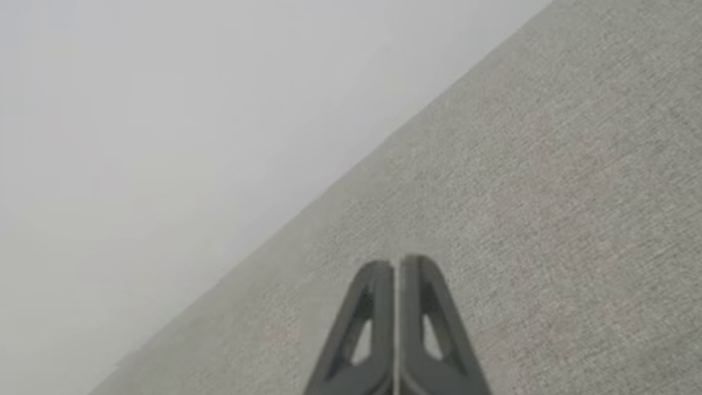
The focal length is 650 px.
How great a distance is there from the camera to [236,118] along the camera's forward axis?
51.6 cm

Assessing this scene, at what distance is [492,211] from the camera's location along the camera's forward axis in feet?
0.99

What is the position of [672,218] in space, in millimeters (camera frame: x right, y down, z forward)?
(114, 8, 223)

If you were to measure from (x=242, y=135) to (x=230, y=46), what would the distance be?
7.5 centimetres

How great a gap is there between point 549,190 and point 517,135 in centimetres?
5.4

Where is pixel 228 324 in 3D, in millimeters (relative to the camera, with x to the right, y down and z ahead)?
(-82, 86, 445)

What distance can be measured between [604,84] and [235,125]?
1.005 ft

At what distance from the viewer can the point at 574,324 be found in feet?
0.75

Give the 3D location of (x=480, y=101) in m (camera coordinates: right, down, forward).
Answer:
(0.078, -0.057, 0.379)

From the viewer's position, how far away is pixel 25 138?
1.679 ft

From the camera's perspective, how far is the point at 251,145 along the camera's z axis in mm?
528

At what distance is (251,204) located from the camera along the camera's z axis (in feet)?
1.80

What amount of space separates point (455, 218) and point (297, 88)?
0.23 m

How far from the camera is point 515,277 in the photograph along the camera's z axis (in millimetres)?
264

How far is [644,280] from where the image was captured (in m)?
0.22

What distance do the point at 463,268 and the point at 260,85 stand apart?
0.898ft

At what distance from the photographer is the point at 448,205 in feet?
1.09

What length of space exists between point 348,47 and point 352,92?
0.121ft
